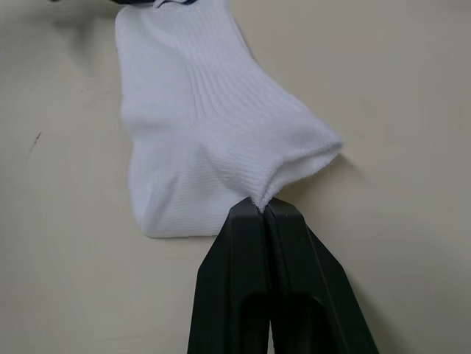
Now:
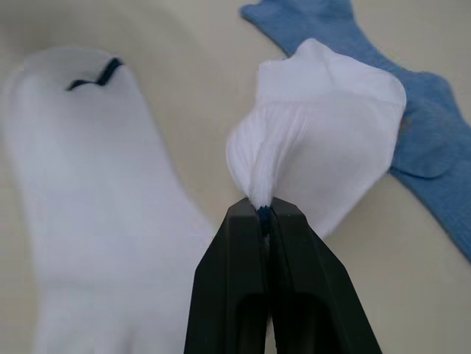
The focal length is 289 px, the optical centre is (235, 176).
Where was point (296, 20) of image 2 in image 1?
out of view
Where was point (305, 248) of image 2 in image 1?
on the gripper
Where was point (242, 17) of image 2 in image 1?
out of view
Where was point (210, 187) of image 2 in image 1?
[314, 77]
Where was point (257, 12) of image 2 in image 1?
out of view
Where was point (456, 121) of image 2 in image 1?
out of view
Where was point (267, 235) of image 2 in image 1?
on the gripper
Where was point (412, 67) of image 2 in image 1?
out of view
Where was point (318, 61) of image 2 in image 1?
out of view
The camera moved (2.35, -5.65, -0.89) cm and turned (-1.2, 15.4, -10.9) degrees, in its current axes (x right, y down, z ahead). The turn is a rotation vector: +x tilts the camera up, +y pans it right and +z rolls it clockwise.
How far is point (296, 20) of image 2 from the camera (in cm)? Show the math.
Same point in image 1: out of view, so can't triangulate
Depth: about 24.4 cm
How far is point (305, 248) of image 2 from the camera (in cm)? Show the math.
Same point in image 1: it moves with the camera, so can't triangulate
Depth: about 6.6 cm
